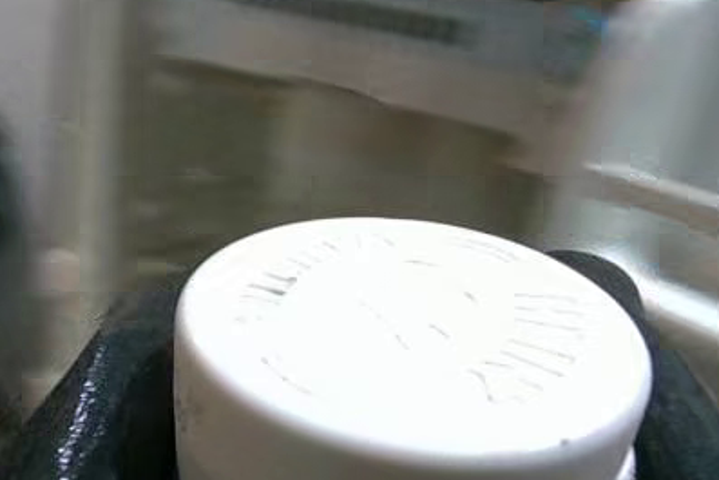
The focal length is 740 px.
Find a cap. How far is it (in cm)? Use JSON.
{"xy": [412, 415], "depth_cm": 5.5}
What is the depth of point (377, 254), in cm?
7.1
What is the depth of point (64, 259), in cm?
64.1
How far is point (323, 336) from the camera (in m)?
0.060
